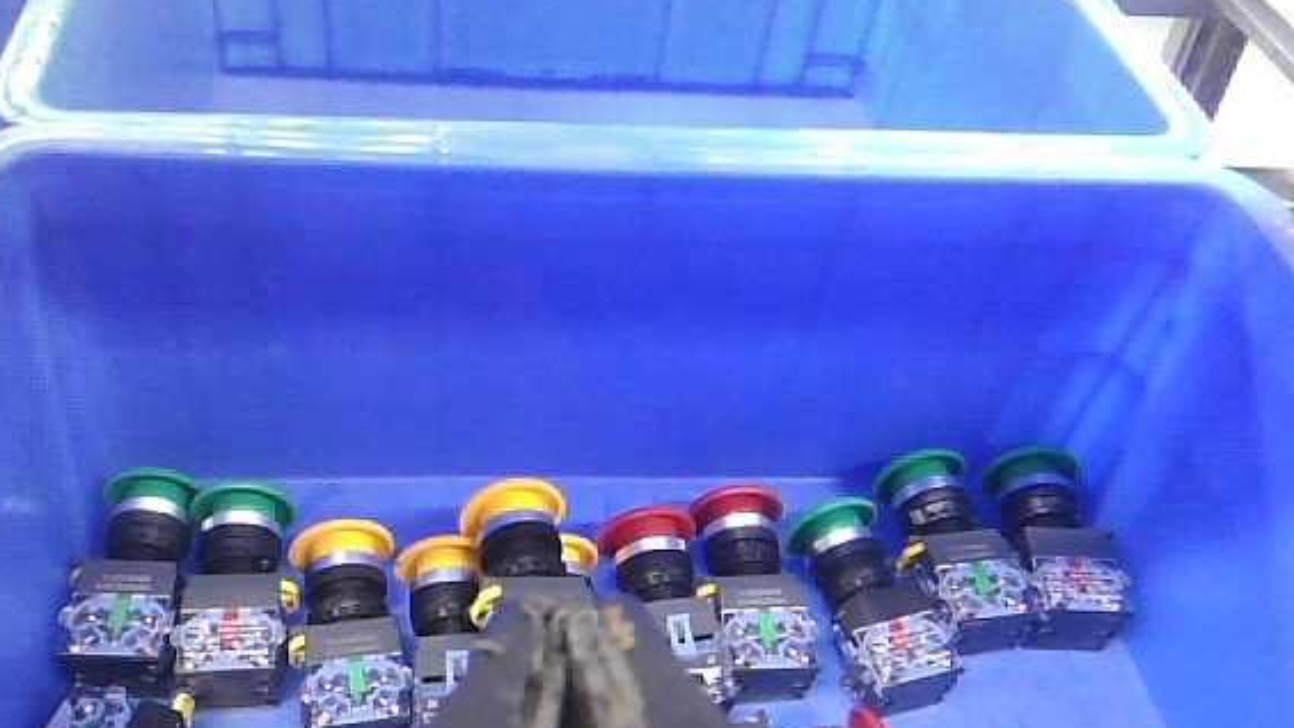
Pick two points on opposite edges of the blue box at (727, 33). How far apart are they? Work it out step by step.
Real size: about 42.0 cm
Edges: (19, 30), (1121, 36)
Size in the image = sqrt((1121 - 19)^2 + (36 - 30)^2) = 1102 px
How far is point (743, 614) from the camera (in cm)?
40.8
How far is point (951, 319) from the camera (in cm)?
42.4
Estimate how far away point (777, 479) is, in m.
0.483
